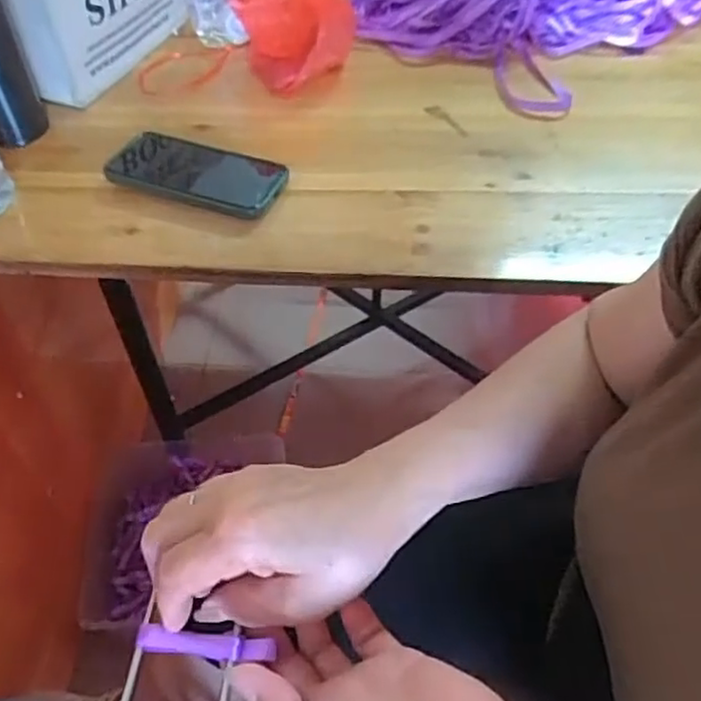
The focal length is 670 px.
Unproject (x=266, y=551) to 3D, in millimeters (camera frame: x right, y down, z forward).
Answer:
(-38, 87, 298)

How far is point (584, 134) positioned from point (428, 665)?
0.530m

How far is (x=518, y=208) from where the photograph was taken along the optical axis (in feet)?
1.958

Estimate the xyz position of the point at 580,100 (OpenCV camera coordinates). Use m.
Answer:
(0.228, -0.254, 0.691)

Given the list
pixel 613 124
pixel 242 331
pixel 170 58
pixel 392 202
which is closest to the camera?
pixel 392 202

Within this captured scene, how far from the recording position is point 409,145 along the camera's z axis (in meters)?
0.657

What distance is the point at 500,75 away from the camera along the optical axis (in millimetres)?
739

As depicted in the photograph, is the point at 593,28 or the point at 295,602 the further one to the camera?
the point at 593,28

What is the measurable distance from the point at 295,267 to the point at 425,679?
332mm

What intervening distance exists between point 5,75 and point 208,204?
26.2 cm

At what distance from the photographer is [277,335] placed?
1434 millimetres

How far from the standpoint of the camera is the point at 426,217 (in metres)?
0.585

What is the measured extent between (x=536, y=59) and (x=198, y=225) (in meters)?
0.433

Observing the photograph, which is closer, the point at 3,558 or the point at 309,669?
the point at 309,669

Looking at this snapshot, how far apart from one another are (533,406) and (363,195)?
0.975ft

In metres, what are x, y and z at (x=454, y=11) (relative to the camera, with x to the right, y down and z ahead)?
(0.116, -0.389, 0.764)

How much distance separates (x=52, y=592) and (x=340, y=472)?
0.858m

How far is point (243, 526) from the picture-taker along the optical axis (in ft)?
0.974

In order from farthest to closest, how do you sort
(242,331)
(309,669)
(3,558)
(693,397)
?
(242,331) > (3,558) > (309,669) > (693,397)

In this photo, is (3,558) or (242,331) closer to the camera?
(3,558)

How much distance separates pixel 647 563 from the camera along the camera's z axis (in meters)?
0.319

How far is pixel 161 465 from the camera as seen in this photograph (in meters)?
1.164

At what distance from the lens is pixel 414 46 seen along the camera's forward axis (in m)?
0.765
